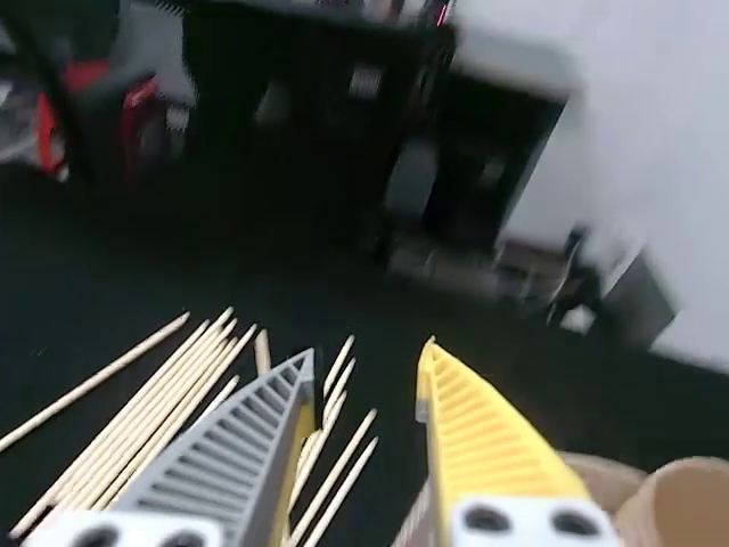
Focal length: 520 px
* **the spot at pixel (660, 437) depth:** 0.423 m
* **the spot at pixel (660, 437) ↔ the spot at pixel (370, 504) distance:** 0.254 m
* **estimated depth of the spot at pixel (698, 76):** 0.976 m
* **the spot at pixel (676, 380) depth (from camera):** 0.474 m
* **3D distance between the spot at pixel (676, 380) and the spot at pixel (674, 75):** 0.774 m
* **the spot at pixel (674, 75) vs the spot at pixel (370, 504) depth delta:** 0.657 m
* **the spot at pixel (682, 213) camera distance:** 1.061 m
